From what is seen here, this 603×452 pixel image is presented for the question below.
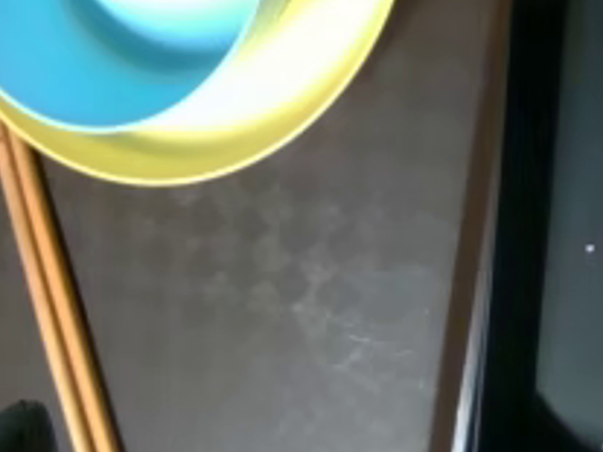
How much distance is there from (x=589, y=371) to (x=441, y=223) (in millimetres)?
65

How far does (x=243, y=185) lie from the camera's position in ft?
1.085

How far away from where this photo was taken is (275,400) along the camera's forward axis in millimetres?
341

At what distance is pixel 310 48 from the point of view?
304 millimetres

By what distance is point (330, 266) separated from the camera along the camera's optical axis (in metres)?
0.323

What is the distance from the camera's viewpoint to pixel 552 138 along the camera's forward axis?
0.936 ft

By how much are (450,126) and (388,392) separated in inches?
3.63

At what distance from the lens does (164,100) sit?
1.018ft

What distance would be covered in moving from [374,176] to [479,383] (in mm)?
75

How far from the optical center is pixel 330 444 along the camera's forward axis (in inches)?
13.19

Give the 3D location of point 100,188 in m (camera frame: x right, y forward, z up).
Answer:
(-0.073, 0.353, 0.015)

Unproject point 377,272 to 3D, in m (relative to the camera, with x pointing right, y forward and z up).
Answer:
(0.026, 0.317, -0.015)

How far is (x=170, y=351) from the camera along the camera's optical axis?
35.4cm

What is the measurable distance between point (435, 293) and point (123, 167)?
4.50 inches

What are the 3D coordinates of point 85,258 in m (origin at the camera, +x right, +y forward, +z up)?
(-0.080, 0.362, -0.011)

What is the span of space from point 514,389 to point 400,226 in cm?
6.3

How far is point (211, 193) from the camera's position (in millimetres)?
337

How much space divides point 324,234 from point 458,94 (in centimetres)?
6.6
